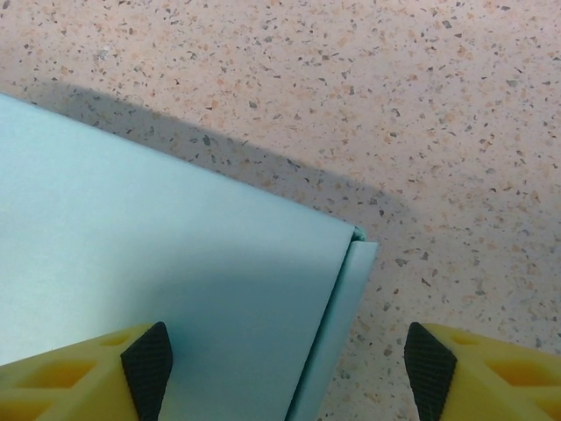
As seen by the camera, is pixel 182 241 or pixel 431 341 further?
pixel 182 241

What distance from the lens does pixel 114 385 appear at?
66 millimetres

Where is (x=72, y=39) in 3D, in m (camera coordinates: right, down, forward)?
(-0.105, -0.087, 0.170)

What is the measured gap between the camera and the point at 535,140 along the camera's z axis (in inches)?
5.65

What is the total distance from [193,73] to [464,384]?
15.8cm

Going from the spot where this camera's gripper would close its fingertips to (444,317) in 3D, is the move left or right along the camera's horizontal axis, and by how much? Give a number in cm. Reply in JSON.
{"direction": "right", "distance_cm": 6.1}

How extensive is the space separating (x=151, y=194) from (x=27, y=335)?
55 mm

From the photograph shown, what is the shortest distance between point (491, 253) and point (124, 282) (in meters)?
0.13

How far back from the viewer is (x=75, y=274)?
10.3 centimetres

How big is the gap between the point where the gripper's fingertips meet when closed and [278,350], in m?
0.005

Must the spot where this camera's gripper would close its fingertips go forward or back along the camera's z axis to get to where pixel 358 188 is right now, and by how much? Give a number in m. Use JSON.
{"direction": "forward", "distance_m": 0.051}

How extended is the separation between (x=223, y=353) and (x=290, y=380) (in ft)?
0.07

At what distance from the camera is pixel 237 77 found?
0.16 metres

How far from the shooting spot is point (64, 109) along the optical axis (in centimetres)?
16.1

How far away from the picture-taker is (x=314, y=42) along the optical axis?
0.528 ft

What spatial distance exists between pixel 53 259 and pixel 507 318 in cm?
16.0

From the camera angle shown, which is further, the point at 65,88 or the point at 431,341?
the point at 65,88

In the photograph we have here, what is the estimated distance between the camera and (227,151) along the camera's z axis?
0.15 meters

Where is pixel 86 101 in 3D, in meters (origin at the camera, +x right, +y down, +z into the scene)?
(-0.093, -0.054, 0.162)

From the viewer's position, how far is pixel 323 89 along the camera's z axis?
0.15 metres

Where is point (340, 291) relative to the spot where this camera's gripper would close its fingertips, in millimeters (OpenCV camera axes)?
(15, -13, 3)

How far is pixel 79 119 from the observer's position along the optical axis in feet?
0.52

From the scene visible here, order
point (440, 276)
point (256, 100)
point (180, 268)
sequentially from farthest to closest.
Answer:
point (256, 100)
point (440, 276)
point (180, 268)

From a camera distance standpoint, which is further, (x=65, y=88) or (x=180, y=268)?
(x=65, y=88)

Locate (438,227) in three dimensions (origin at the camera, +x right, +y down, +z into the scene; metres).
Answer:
(0.063, 0.005, 0.138)

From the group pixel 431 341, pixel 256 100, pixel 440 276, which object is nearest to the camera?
pixel 431 341

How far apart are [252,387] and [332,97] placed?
12.0 cm
